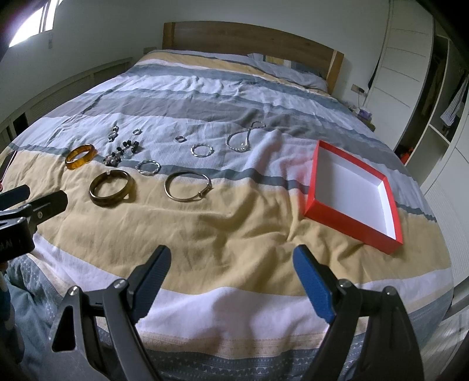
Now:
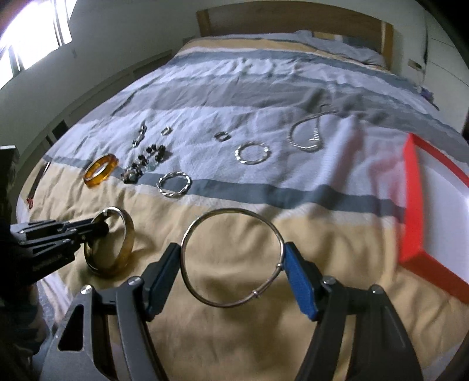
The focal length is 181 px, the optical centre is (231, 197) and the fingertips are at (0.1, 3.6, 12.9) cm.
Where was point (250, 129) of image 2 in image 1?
[200, 136]
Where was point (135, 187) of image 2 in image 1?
[117, 168]
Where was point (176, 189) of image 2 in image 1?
[150, 170]
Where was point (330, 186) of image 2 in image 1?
[255, 169]
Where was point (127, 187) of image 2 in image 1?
[110, 168]
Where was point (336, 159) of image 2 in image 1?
[258, 156]
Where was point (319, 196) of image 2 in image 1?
[246, 174]
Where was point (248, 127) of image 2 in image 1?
[199, 134]
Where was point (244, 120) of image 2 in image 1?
[196, 129]
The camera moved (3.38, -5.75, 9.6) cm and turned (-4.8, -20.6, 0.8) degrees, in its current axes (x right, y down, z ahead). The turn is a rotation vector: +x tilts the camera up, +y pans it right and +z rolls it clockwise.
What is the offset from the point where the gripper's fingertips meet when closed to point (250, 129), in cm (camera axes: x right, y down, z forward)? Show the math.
Same point in image 1: (200, 136)
Lens distortion: too large to triangulate
Depth by eye ≈ 24.7 cm
Right of the camera ≈ 2.7 cm
Down from the camera ≈ -9.8 cm
Offset = (right, down, depth) − fingertips = (2.7, -9.8, 24.7) − (0.1, 3.6, 12.9) = (2.6, -13.4, 11.8) cm
Between the fingers? no
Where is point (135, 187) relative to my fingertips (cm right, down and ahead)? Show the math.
Same point in image 1: (117, 168)
Lens distortion: too large to triangulate
Depth by eye ≈ 21.4 cm
Right of the camera ≈ -12.6 cm
Down from the camera ≈ -1.3 cm
Offset = (right, down, depth) − fingertips = (-12.6, -1.3, 21.4) − (0.1, 3.6, 12.9) = (-12.7, -4.9, 8.5) cm
Between the fingers? no
